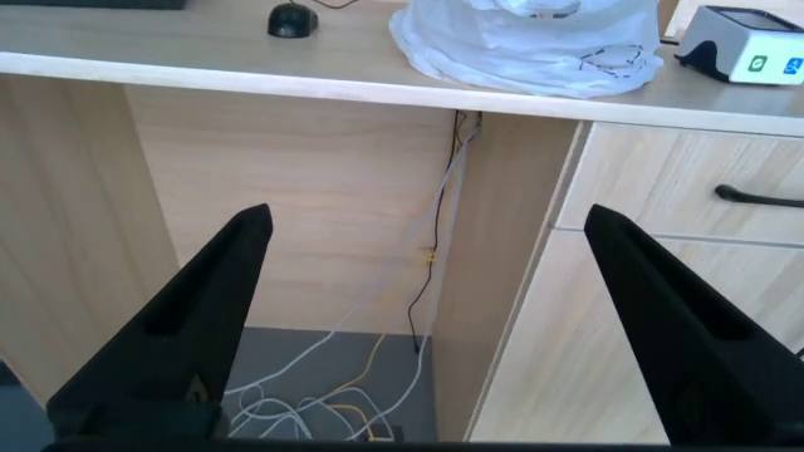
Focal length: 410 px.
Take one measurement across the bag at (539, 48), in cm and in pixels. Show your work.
Actual span ≈ 24.0 cm
Edge pixels: (400, 48), (657, 48)
Span in pixels = 657 - 400 = 257 px
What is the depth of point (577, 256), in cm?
48.6
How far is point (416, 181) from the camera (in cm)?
93.5
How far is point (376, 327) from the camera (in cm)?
124.9
